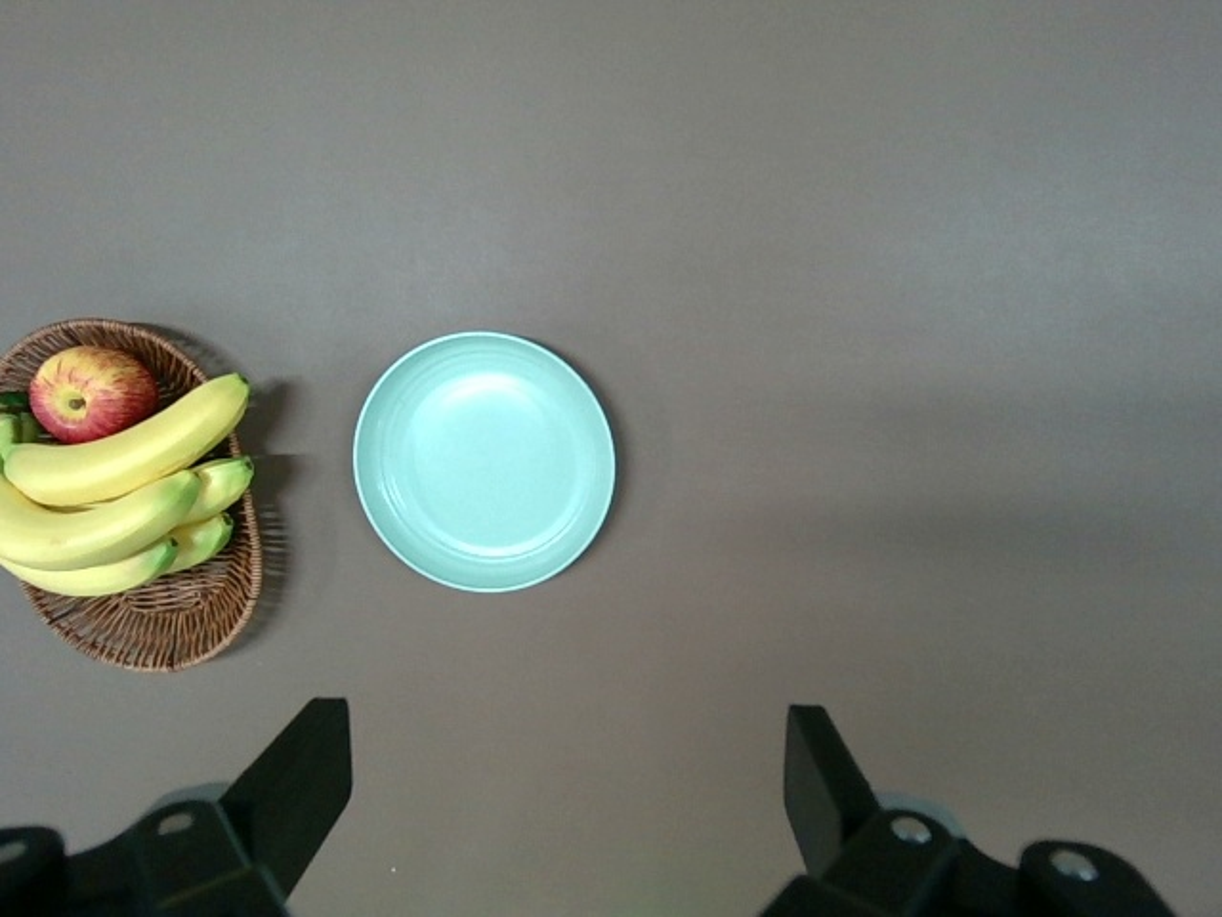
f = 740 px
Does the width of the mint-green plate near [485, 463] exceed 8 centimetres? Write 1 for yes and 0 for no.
1
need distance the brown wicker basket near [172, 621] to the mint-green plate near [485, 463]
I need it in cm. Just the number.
29.7
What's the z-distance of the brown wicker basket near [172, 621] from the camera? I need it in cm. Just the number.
60.8
